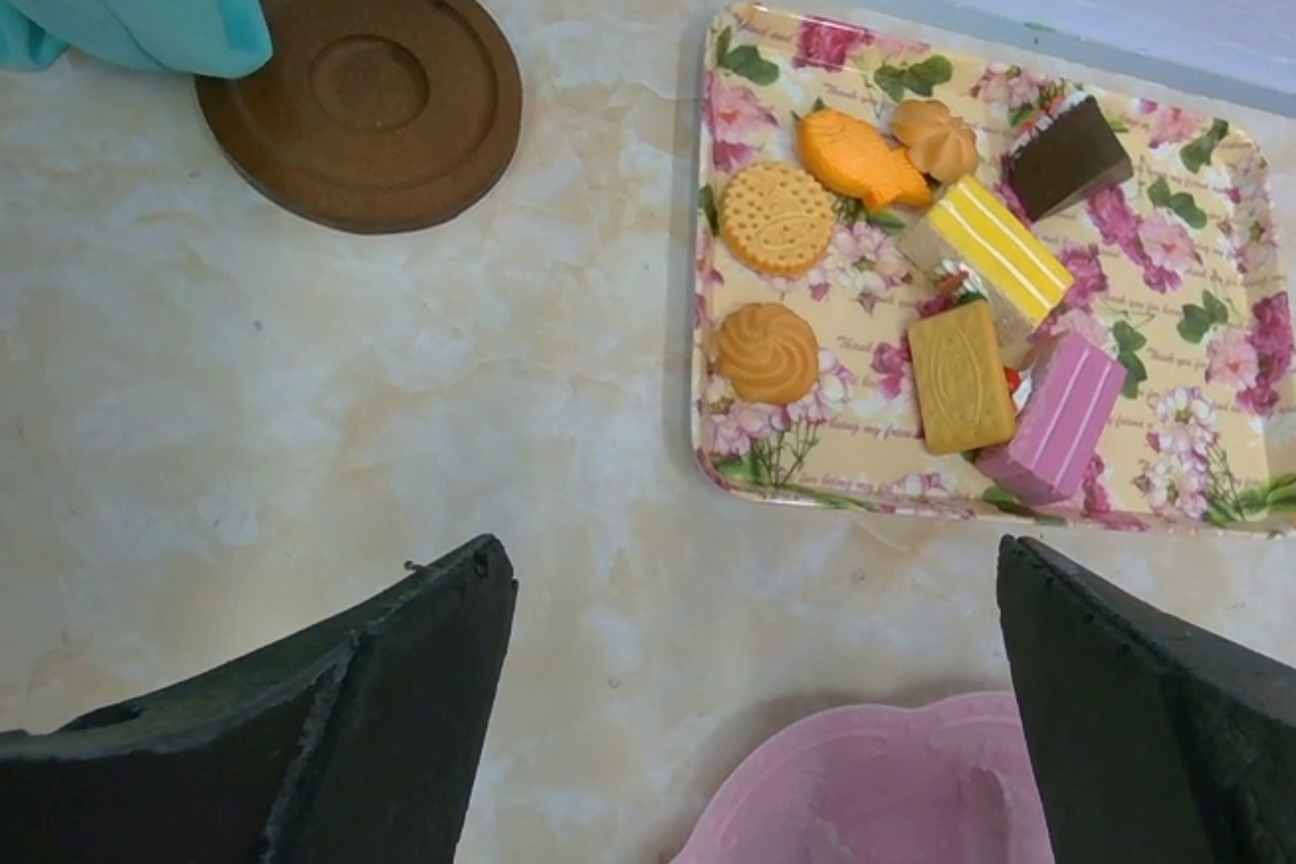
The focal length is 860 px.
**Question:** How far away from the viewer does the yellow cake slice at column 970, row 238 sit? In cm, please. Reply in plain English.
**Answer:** Looking through the camera, the yellow cake slice at column 970, row 238 is about 34.7 cm away.

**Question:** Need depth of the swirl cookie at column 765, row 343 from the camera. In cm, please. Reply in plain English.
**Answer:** The swirl cookie at column 765, row 343 sits 32.6 cm from the camera.

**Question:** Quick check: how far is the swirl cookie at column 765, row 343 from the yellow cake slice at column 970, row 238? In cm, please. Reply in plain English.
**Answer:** The distance of the swirl cookie at column 765, row 343 from the yellow cake slice at column 970, row 238 is about 9.7 cm.

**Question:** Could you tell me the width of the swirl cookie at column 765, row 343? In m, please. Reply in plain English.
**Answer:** A gripper closing on the swirl cookie at column 765, row 343 needs an opening of about 0.040 m.

